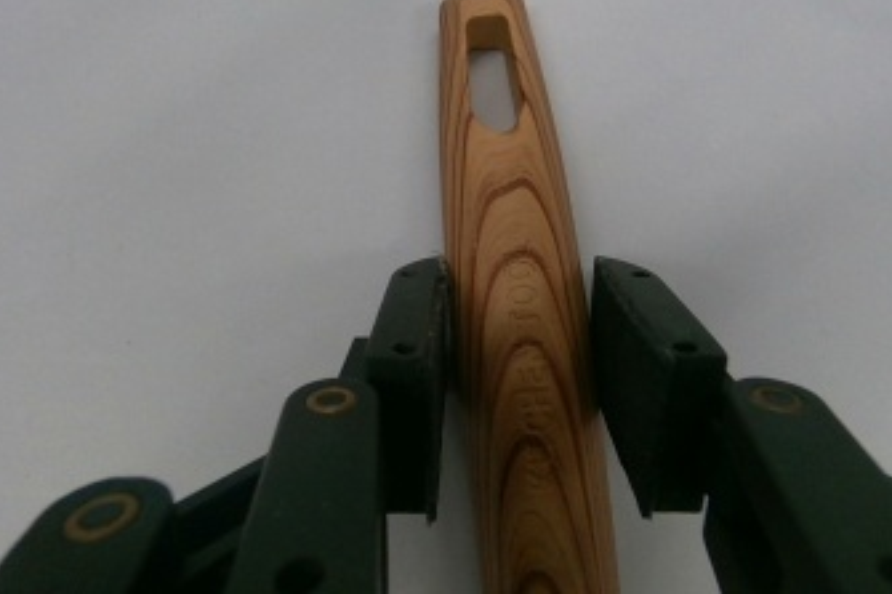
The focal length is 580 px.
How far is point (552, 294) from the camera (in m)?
0.088
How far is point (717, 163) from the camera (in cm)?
11.0
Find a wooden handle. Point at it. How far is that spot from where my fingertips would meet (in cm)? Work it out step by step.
Where the fingertips would meet: at (513, 307), depth ~ 11.2 cm
Wooden handle: at (541, 488), depth ~ 8.3 cm
Ahead = object depth - fingertip depth = 8.3 - 11.2 = -2.9 cm
Right of the fingertips ~ 0.1 cm
Down from the fingertips ~ 2.4 cm
Straight-line distance = sqrt(ahead**2 + right**2 + down**2) = sqrt((-2.9)**2 + 0.1**2 + 2.4**2) = 3.8 cm
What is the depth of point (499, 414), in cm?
8.5
